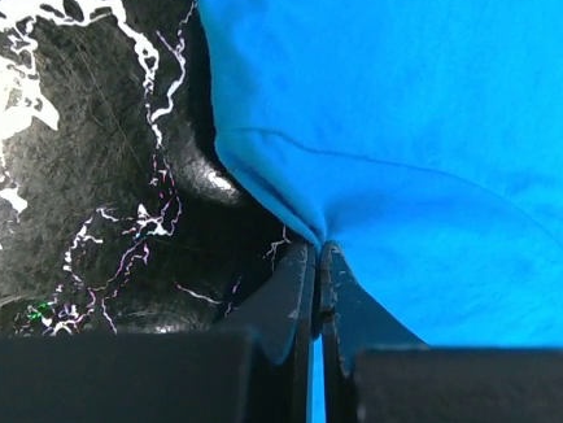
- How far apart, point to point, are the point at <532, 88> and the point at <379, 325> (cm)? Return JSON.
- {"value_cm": 15.3}
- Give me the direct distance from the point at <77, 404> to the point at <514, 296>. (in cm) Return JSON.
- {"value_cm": 20.8}
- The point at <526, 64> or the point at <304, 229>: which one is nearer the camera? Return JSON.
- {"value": "point at <304, 229>"}
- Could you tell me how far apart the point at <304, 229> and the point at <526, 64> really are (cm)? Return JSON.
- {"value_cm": 11.3}
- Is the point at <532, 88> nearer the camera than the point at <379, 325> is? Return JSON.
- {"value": false}
